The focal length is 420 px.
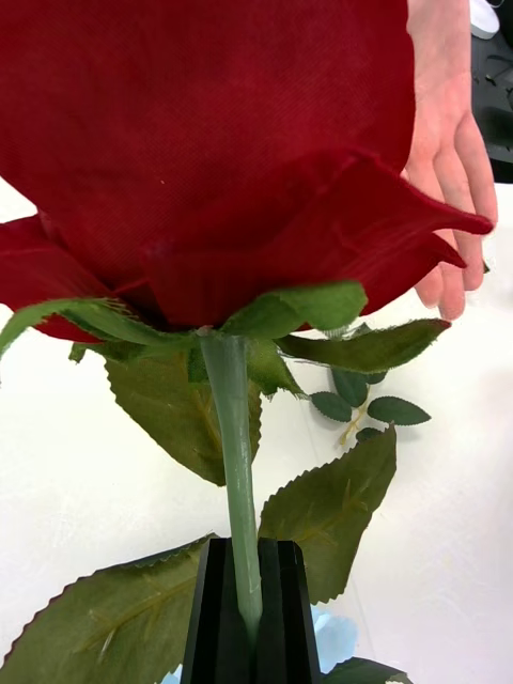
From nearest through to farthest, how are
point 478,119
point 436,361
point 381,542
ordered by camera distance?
point 381,542 → point 436,361 → point 478,119

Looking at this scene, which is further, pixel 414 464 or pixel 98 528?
pixel 414 464

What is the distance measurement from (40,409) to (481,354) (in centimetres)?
50.3

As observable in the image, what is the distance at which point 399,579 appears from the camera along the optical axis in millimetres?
380

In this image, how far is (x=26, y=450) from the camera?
30.3 cm

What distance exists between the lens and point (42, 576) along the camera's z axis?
0.281 meters

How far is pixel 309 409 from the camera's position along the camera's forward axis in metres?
0.406

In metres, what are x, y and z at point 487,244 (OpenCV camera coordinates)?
(0.352, -0.148, 0.626)

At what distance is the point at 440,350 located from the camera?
19.94 inches

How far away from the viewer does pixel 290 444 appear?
1.267 feet

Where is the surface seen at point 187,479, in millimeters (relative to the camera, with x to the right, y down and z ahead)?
(-54, 112, 340)

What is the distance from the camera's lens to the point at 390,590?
373 millimetres

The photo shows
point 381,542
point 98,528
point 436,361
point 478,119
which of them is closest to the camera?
point 98,528

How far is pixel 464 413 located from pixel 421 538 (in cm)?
15.8

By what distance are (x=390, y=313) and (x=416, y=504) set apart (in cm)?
21.2

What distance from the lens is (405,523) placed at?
1.325 ft

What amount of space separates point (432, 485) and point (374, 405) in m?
0.106

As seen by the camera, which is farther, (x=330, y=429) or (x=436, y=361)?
(x=436, y=361)

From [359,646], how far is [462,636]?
11.4cm

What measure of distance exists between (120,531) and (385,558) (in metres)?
0.239

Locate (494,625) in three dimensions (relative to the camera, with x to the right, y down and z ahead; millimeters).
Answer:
(232, 275, 401)

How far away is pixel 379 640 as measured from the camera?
0.354 m

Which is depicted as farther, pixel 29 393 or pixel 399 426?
pixel 399 426
